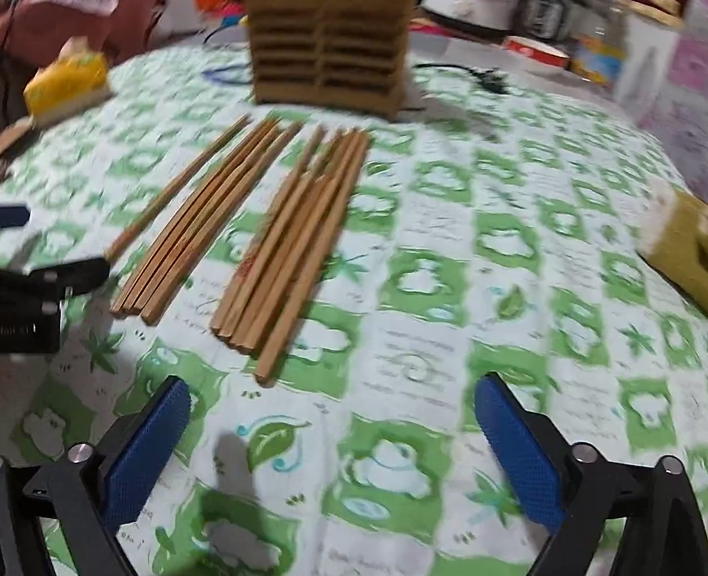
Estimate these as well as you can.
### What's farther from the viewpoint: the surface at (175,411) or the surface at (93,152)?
surface at (93,152)

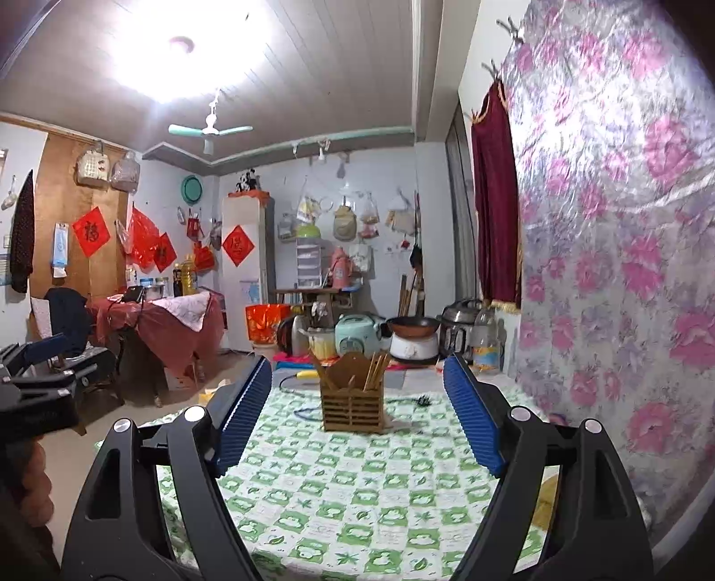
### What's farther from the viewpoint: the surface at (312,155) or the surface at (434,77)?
surface at (312,155)

